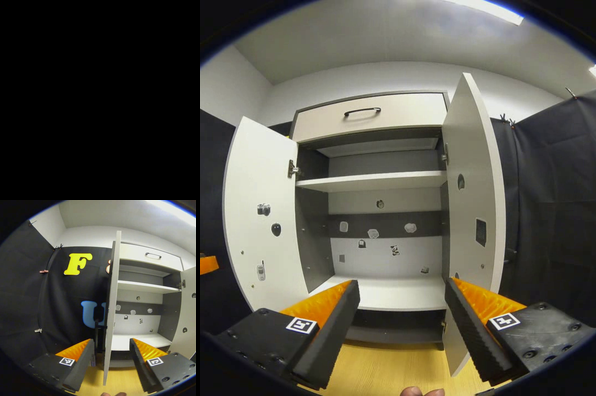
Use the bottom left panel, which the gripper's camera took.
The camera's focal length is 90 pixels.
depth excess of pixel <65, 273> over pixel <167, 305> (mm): 258
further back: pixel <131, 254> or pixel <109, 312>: pixel <131, 254>
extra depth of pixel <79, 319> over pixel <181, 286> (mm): 446
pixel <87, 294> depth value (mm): 827
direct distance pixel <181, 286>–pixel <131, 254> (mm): 405
